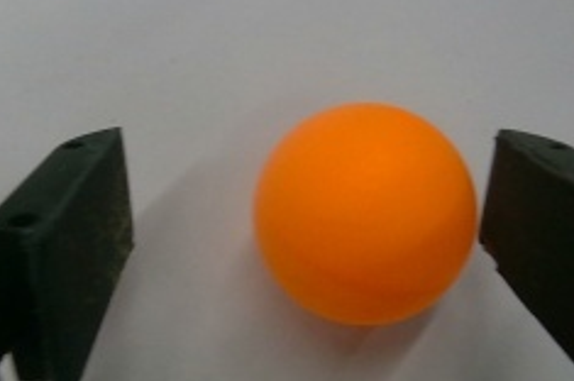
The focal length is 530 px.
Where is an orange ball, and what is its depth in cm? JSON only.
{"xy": [362, 213], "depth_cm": 7.9}
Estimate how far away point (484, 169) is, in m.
0.13
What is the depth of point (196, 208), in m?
0.12
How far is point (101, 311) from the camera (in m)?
0.08
